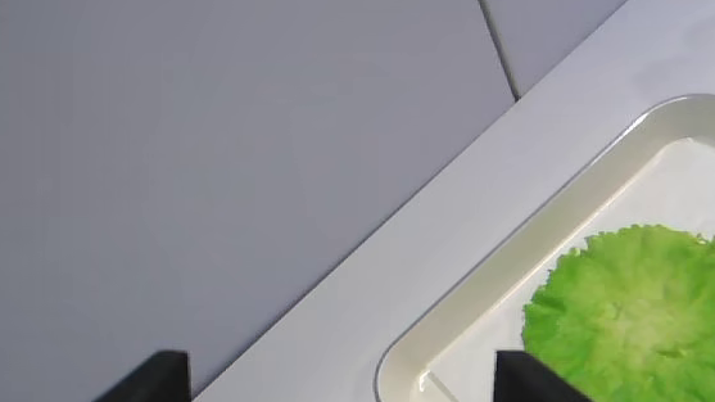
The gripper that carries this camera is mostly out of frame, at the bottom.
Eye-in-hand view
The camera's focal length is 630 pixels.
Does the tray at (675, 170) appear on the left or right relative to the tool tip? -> Right.
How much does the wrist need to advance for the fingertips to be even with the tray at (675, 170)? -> 24.5 centimeters.
